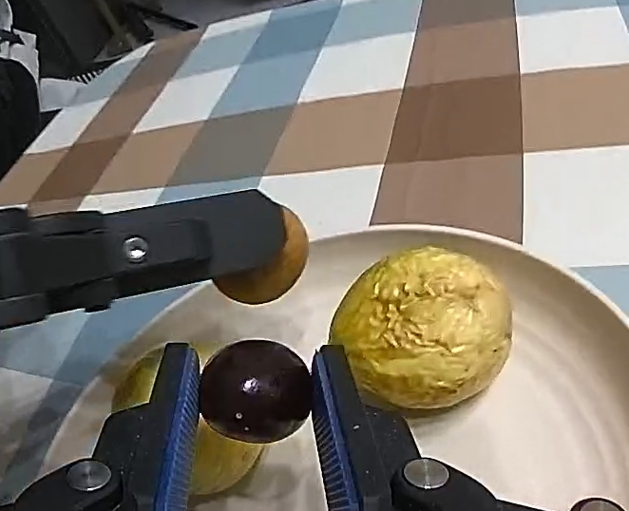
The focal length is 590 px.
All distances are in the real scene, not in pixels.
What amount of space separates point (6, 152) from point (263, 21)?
1.317 feet

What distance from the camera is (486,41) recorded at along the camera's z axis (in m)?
0.313

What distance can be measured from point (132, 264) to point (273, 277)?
1.71 inches

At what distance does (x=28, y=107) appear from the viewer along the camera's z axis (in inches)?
28.29

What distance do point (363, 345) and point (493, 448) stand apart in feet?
0.169

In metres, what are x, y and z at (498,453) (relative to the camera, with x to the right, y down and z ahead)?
(0.054, 0.057, 0.157)

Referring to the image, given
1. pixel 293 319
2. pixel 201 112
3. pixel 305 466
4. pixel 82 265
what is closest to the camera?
pixel 82 265

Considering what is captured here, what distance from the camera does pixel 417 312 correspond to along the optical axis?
0.151 metres

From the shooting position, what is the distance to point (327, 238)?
20.8 cm

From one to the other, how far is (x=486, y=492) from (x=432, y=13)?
34.4cm

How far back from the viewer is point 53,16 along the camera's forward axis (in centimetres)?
174.7

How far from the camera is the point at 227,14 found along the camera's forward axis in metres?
1.753

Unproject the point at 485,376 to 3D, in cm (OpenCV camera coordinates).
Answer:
(4.7, 3.3, 15.3)

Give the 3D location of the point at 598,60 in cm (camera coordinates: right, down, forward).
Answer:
(15.0, -9.8, 26.6)

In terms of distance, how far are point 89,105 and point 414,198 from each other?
0.338 metres

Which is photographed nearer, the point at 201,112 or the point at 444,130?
the point at 444,130

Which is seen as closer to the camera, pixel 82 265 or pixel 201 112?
pixel 82 265

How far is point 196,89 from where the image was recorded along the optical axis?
402 mm

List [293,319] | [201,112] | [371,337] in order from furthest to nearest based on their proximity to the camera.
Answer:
[201,112]
[293,319]
[371,337]

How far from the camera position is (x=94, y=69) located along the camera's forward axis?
1.901m

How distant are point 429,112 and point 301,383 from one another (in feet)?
0.652

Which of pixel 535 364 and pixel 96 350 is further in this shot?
pixel 96 350

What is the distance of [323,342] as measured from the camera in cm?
20.2
